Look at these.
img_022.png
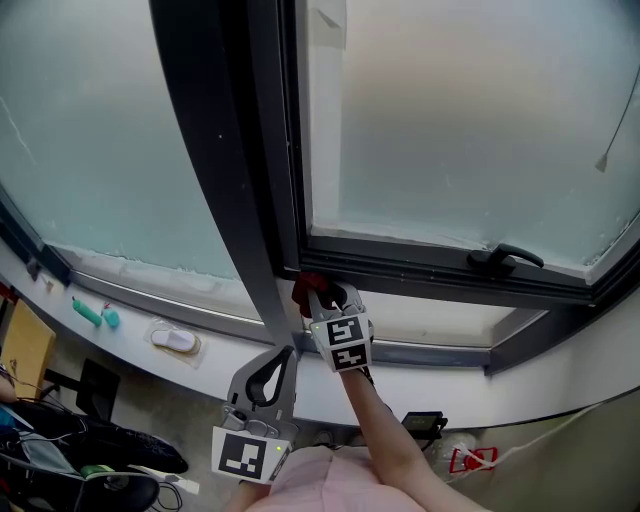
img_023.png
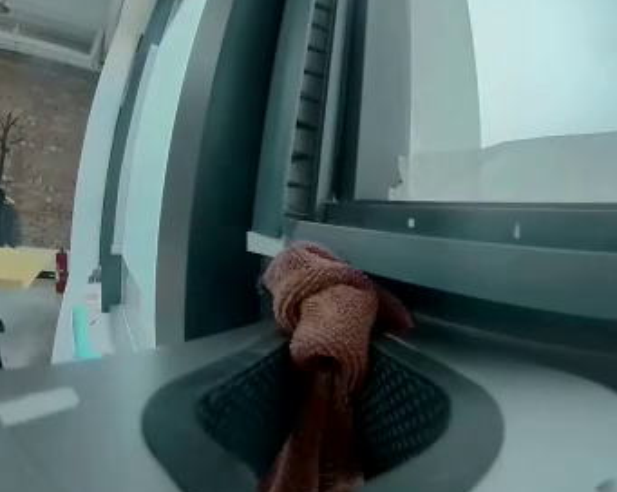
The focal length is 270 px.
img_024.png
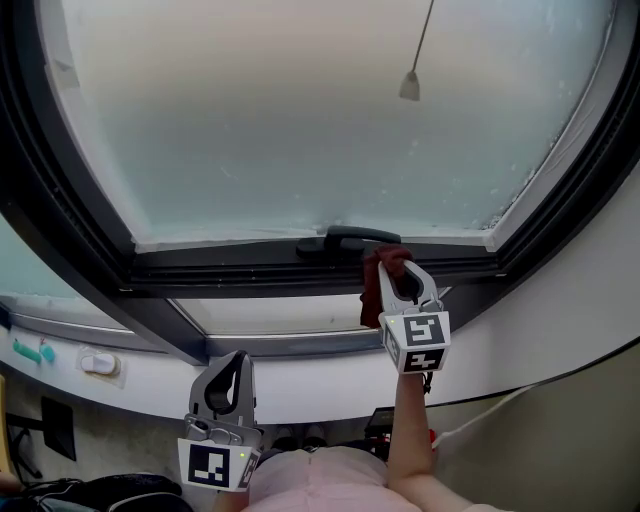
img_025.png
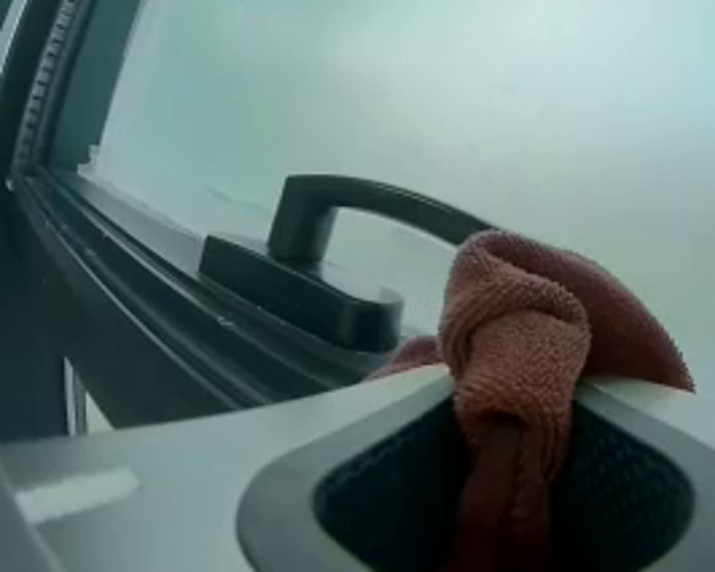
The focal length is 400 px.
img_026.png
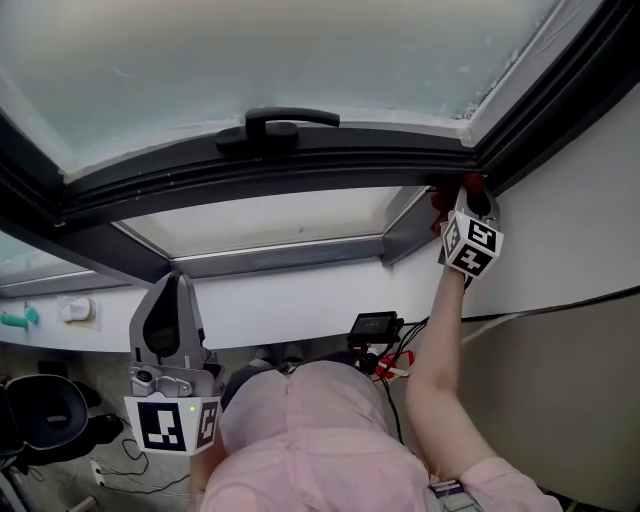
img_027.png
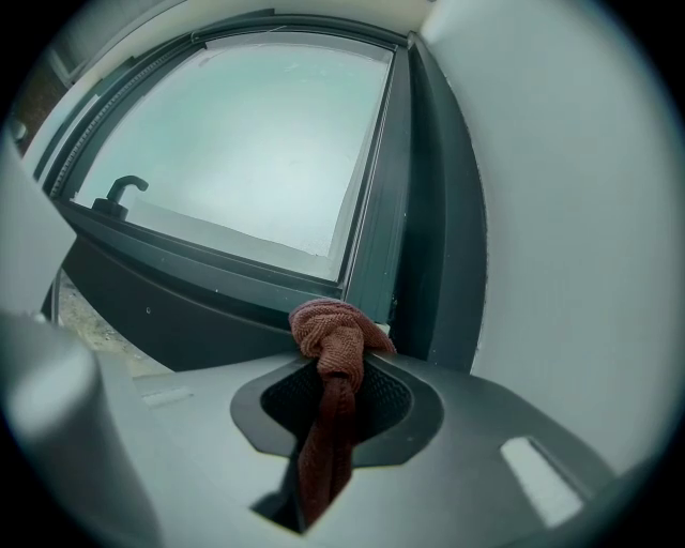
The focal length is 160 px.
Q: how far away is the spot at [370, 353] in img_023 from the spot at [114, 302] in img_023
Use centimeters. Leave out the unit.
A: 193.4
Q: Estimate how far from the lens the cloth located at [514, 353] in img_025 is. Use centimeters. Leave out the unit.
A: 8.6
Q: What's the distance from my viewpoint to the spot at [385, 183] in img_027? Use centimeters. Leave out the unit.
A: 11.4
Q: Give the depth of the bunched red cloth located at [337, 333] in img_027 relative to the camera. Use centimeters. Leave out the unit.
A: 8.8
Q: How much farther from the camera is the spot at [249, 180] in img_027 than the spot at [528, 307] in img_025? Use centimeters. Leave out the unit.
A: 9.3
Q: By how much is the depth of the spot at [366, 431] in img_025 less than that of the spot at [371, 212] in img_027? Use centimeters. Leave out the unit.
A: 2.7
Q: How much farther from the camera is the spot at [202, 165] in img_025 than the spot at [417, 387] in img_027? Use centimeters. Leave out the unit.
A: 24.5
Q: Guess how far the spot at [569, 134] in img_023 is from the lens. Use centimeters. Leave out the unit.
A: 9.3
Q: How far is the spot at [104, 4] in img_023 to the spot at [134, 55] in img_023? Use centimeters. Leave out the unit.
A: 58.0
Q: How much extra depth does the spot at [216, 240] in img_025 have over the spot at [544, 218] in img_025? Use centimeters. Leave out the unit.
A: 6.4
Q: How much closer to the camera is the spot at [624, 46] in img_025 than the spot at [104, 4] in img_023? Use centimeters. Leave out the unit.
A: 145.0
